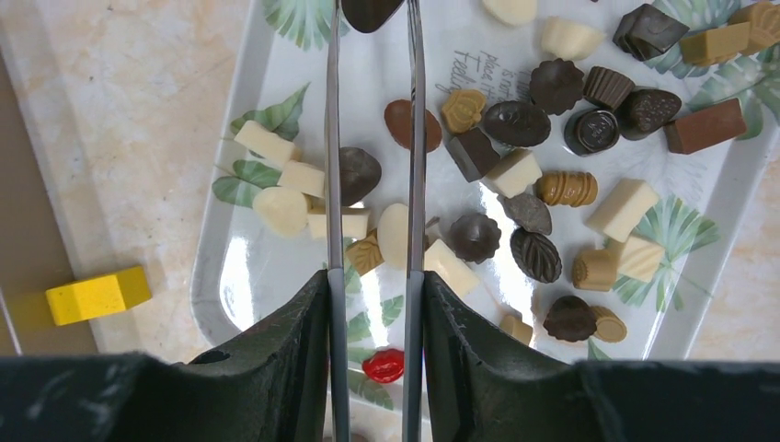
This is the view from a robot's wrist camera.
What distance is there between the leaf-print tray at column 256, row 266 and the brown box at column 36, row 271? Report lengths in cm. About 13.7 cm apart.
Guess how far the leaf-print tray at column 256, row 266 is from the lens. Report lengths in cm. Somewhere near 26.3 cm.
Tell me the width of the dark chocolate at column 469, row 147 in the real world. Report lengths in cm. I'd say 2.3 cm.
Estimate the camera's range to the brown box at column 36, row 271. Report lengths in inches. That's 9.9 in.
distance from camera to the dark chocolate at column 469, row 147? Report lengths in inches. The depth is 8.6 in.
